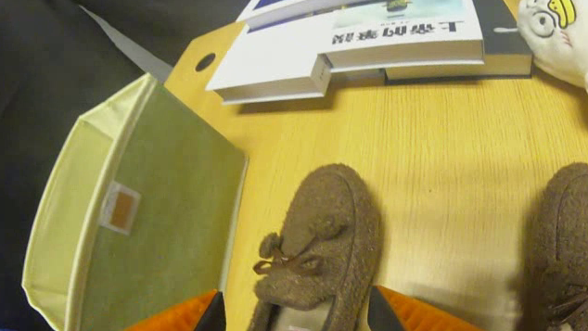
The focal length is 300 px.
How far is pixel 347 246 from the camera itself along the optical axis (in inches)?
8.50

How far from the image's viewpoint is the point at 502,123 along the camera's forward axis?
0.247 m

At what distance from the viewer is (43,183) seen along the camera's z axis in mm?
750

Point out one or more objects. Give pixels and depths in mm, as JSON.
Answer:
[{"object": "pale fabric storage box", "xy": [134, 208], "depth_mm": 234}, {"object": "wooden table", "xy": [464, 133], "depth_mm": 266}]

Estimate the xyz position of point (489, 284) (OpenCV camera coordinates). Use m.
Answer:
(0.158, 0.109, 0.192)

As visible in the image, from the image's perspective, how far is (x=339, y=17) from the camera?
331mm

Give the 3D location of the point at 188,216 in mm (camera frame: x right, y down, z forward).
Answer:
(-107, 59, 291)

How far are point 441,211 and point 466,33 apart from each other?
190 mm

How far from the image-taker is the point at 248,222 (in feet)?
1.151

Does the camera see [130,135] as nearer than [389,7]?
Yes

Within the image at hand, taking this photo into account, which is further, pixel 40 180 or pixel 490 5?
pixel 40 180

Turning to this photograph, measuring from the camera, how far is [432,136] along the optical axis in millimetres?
283

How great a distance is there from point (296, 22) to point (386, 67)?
15.7cm

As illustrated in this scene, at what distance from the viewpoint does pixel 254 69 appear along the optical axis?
1.197ft

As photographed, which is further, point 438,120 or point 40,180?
point 40,180

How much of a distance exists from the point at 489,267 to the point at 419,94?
22.1cm

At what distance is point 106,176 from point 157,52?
93.9 centimetres

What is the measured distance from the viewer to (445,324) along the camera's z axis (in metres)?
0.093
